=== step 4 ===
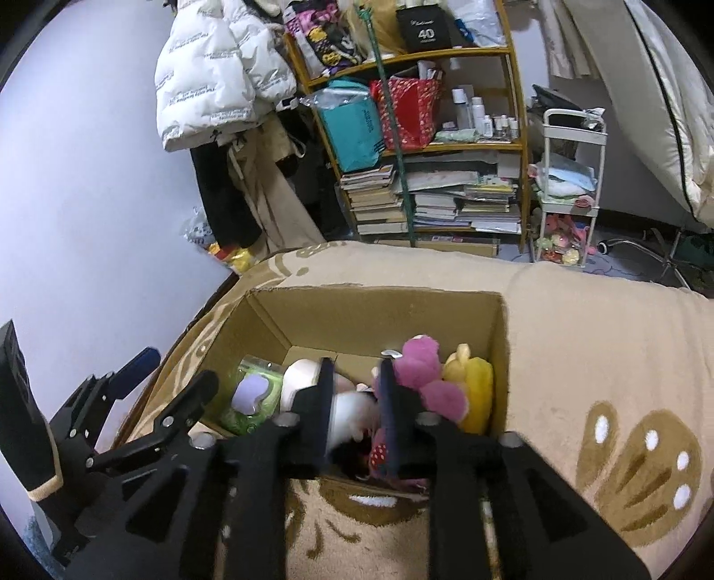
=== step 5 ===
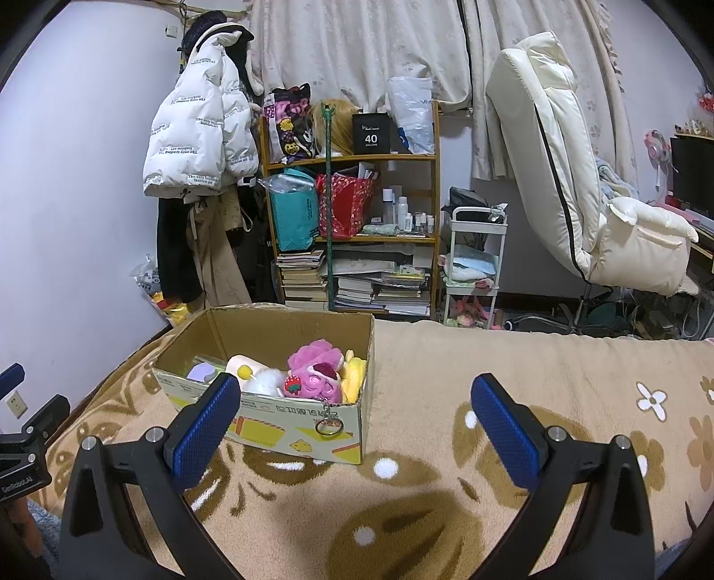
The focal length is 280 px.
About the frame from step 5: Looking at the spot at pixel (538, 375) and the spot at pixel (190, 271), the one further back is the spot at pixel (190, 271).
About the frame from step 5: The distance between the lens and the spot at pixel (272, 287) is 49.4 in.
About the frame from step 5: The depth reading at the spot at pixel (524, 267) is 48.5 in.
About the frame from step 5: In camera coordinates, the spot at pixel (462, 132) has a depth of 40.7 in.
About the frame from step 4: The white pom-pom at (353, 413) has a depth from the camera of 6.7 in.
